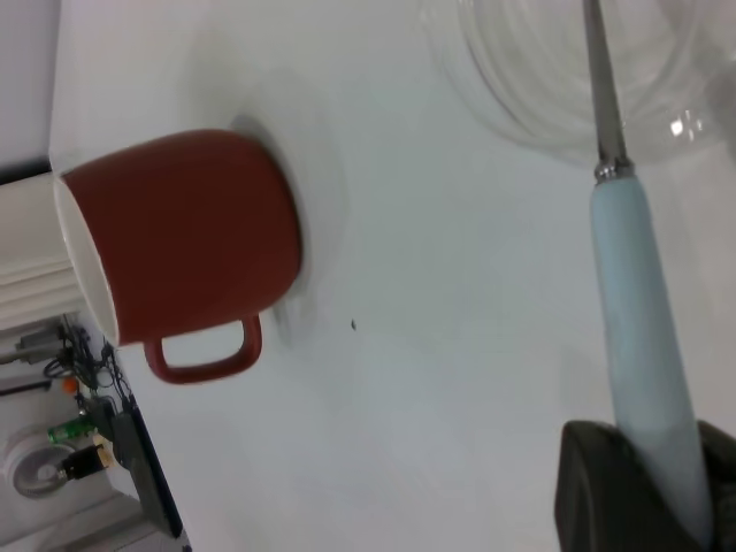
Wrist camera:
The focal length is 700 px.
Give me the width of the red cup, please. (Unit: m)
0.113 metres
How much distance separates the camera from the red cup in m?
0.288 metres
